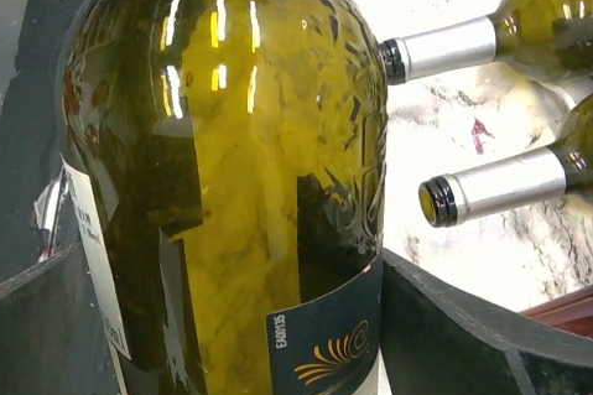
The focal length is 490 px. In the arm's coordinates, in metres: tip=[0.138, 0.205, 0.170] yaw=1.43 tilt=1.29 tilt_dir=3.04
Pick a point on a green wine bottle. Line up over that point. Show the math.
Green wine bottle: pixel (561, 26)
Going straight down, the gripper lands at: (222, 261)
Gap right in the image ≈ 0.179 m
Gap up in the image ≈ 0.157 m
Image right, in the arm's axes = (cos(yaw), sin(yaw)) = (cos(1.43), sin(1.43)) = (0.140, 0.990)
Image up, in the arm's axes = (-sin(yaw), cos(yaw)) = (-0.990, 0.140)
Move = gap right · image right + gap up · image up = 0.179 · (0.140, 0.990) + 0.157 · (-0.990, 0.140) = (-0.130, 0.199) m
Target = tip + move = (0.138, 0.205) + (-0.130, 0.199) = (0.008, 0.404) m
Distance to move = √((-0.130)² + 0.199²) = 0.238 m
Lined up before the move (within 0.02 m)? 0.238 ≥ 0.02, so no
